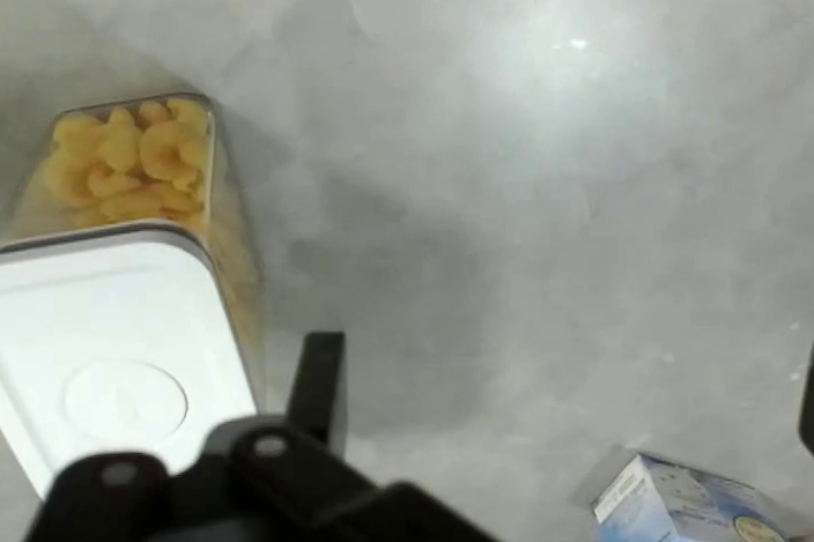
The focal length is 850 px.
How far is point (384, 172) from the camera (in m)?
0.50
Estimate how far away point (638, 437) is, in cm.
66.9
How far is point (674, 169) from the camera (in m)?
0.52
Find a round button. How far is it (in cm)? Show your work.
Pixel: (123, 395)
Endpoints: (64, 403), (186, 403)
Apparent size = 186 − 64 = 122 px
Physical size ≈ 5.1 cm
Depth = focal length × physical size / apparent size = 850 × 5.1 / 122 = 35.5 cm
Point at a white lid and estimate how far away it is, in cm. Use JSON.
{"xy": [86, 318], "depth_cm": 34.1}
